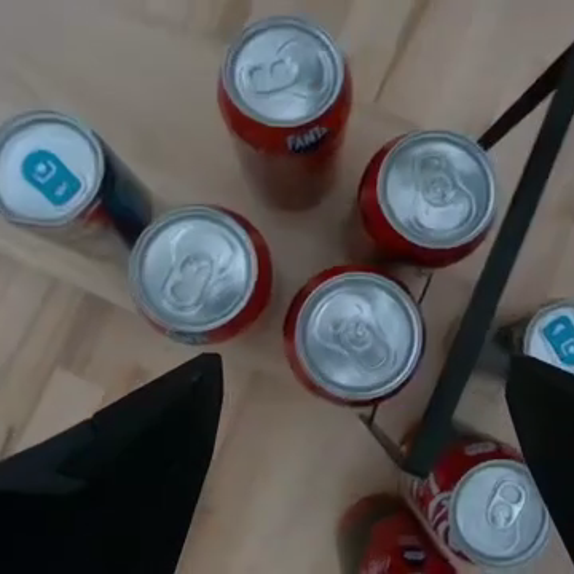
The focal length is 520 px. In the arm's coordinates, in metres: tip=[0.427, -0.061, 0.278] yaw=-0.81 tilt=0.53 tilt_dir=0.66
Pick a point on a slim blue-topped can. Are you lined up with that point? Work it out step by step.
Slim blue-topped can: at (58, 184)
Going straight down, the gripper lands at: (332, 383)
Gap right in the picture ~ -0.114 m
Gap up in the picture ~ 0.082 m
Picture right, in the arm's axes = (cos(yaw), sin(yaw)) = (cos(-0.81), sin(-0.81)) = (0.689, -0.724)
Picture up, in the arm's axes = (-sin(yaw), cos(yaw)) = (0.724, 0.689)
Move = gap right * picture right + gap up * picture up = -0.114 * (0.689, -0.724) + 0.082 * (0.724, 0.689) = (-0.019, 0.139) m
Target = tip + move = (0.427, -0.061) + (-0.019, 0.139) = (0.408, 0.078) m
Length of the move = sqrt((-0.019)**2 + 0.139**2) = 0.140 m
Lined up (within 0.02 m)? 0.140 >= 0.02, so no
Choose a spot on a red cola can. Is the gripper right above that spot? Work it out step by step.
Red cola can: at (353, 321)
Going straight down, the gripper lands at: (332, 383)
Gap right in the picture ~ 0.010 m
Gap up in the picture ~ 0.026 m
Picture right, in the arm's axes = (cos(yaw), sin(yaw)) = (cos(-0.81), sin(-0.81)) = (0.689, -0.724)
Picture up, in the arm's axes = (-sin(yaw), cos(yaw)) = (0.724, 0.689)
Move = gap right * picture right + gap up * picture up = 0.010 * (0.689, -0.724) + 0.026 * (0.724, 0.689) = (0.026, 0.011) m
Target = tip + move = (0.427, -0.061) + (0.026, 0.011) = (0.453, -0.050) m
Length of the move = sqrt(0.026**2 + 0.011**2) = 0.028 m
Lined up (within 0.02 m)? 0.028 >= 0.02, so no
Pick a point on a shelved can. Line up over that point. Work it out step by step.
Shelved can: at (284, 74)
Going straight down, the gripper lands at: (332, 383)
Gap right in the picture ~ -0.021 m
Gap up in the picture ~ 0.137 m
Picture right, in the arm's axes = (cos(yaw), sin(yaw)) = (cos(-0.81), sin(-0.81)) = (0.689, -0.724)
Picture up, in the arm's axes = (-sin(yaw), cos(yaw)) = (0.724, 0.689)
Move = gap right * picture right + gap up * picture up = -0.021 * (0.689, -0.724) + 0.137 * (0.724, 0.689) = (0.085, 0.110) m
Target = tip + move = (0.427, -0.061) + (0.085, 0.110) = (0.512, 0.049) m
Length of the move = sqrt(0.085**2 + 0.110**2) = 0.139 m
Lined up before moving (within 0.02 m)? 0.139 >= 0.02, so no
